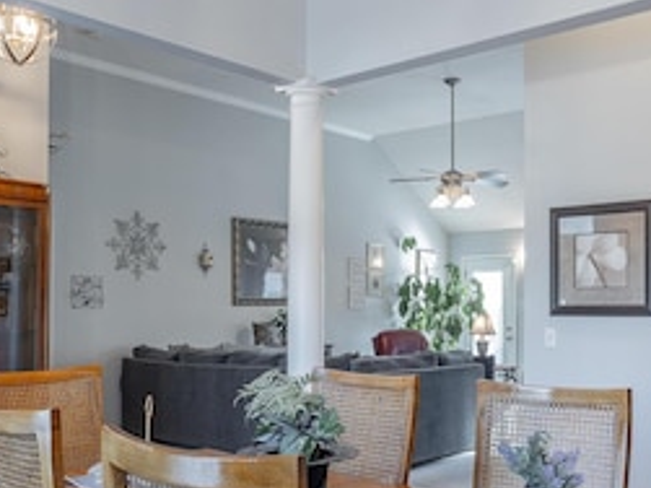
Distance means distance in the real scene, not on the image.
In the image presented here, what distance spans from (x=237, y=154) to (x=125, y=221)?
149 cm

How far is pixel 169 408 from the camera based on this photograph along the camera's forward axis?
21.2 ft

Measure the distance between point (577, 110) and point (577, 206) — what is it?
53 cm

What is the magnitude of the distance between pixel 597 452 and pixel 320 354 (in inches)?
84.4

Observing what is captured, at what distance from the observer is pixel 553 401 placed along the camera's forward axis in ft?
7.46

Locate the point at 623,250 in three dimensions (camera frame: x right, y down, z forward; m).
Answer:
(1.54, 0.04, 4.18)

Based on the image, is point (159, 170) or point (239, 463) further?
point (159, 170)

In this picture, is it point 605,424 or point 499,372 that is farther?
point 499,372

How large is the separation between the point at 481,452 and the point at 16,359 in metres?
3.40

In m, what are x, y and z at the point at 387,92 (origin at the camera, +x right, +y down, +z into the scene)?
(0.59, -1.36, 7.72)

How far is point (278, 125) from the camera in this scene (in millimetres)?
8658

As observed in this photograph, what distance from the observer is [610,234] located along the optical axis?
4.24 m

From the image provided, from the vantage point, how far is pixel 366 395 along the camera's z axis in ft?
8.68

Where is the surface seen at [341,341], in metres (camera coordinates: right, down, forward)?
(0.19, 1.13, 9.31)

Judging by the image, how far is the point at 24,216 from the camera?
498cm

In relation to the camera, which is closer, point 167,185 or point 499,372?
point 167,185

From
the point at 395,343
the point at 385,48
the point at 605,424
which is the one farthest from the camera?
the point at 395,343

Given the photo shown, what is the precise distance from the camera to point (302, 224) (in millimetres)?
4219

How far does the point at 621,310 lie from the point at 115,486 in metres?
3.44

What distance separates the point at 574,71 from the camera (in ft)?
14.9

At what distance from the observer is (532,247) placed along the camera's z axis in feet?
15.0

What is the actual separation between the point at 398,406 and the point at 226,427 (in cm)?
359

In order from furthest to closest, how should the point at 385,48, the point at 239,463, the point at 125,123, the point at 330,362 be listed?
the point at 125,123 → the point at 330,362 → the point at 385,48 → the point at 239,463
